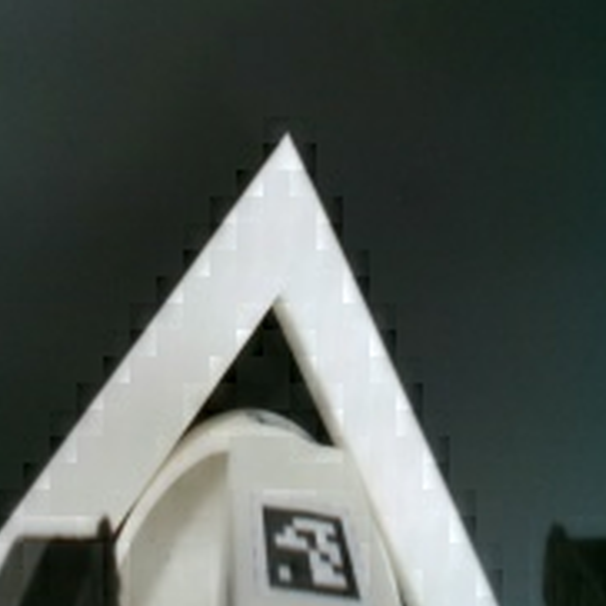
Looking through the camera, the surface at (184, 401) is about 15.7 centimetres away.
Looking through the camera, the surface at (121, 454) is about 15.3 centimetres away.
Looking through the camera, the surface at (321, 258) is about 16.5 centimetres away.
